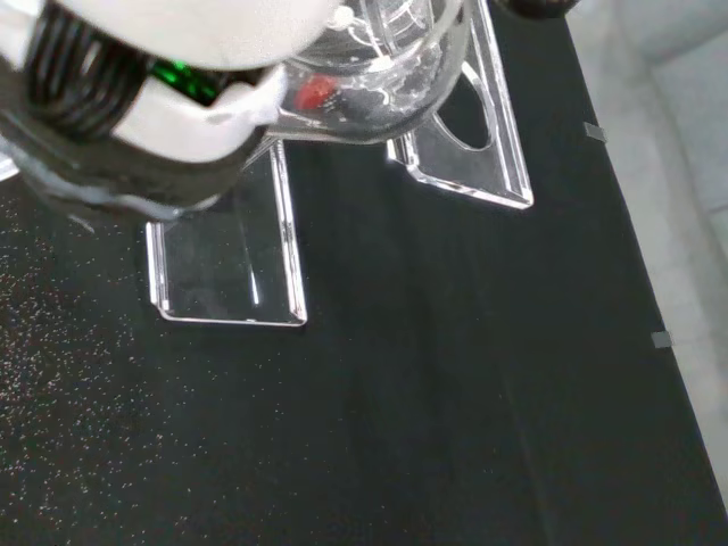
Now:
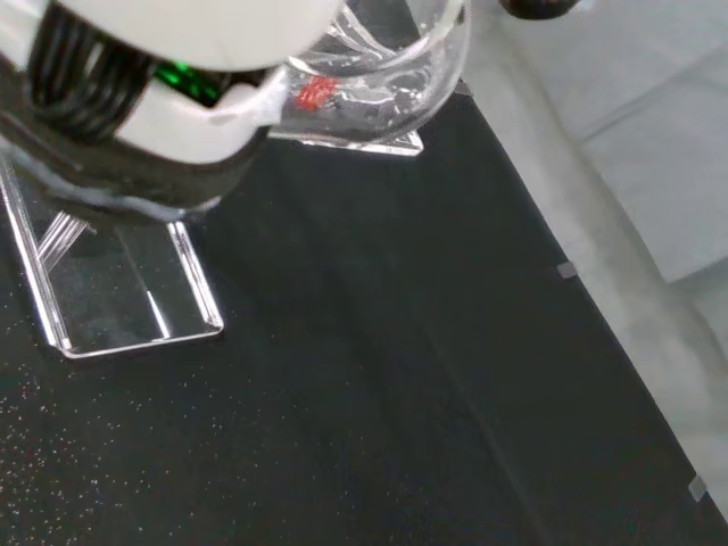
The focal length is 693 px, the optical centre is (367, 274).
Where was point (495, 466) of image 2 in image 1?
[536, 521]
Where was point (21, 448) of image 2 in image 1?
[104, 390]
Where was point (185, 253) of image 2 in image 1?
[288, 242]
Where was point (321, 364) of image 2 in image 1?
[388, 377]
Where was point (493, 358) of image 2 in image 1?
[561, 412]
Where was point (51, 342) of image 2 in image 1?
[153, 301]
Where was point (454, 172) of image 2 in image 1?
[567, 216]
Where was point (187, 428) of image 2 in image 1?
[251, 407]
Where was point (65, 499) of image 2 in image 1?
[130, 446]
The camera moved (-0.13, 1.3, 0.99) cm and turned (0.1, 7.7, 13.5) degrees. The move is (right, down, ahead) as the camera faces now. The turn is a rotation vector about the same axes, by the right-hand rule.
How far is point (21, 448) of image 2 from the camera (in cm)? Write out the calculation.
Match in image 1: (104, 390)
Lens distortion: small
With the camera's turn undone = (104, 390) rotated by (-0.1, -7.7, -13.5) degrees = (30, 471)
Disparity in y = 471 − 448 = 23 px
Pixels from centre = 471 − 274 = 197 px
Depth = (focal length × move down − pixels from centre × move ahead) / disparity = (693 × 1.3 − 197 × 0.99) / 23 = (900.9 − 195.03) / 23 = 705.87 / 23 = 30.7 cm
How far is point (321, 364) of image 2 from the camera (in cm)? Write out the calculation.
Match in image 1: (388, 377)
Lens distortion: small
With the camera's turn undone = (388, 377) rotated by (-0.1, -7.7, -13.5) degrees = (319, 382)
Disparity in y = 382 − 364 = 18 px
Pixels from centre = 382 − 274 = 108 px
Depth = (focal length × move down − pixels from centre × move ahead) / disparity = (693 × 1.3 − 108 × 0.99) / 18 = (900.9 − 106.92) / 18 = 793.98 / 18 = 44.1 cm
